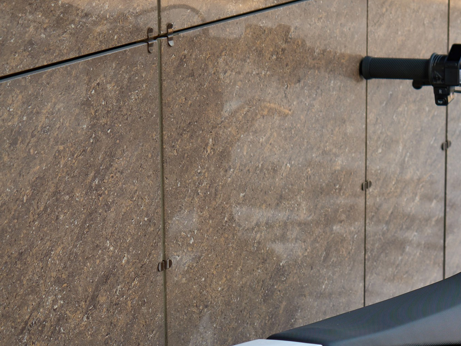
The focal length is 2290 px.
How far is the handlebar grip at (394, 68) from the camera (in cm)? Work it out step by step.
Edges: (359, 68), (428, 72)
Physical size ≈ 10.6 cm
Size in the image = √((428 − 359)² + (72 − 68)²) = 69 px
Depth = focal length × physical size ÷ size in the image = 2290 × 10.6 ÷ 69 = 351.8 cm
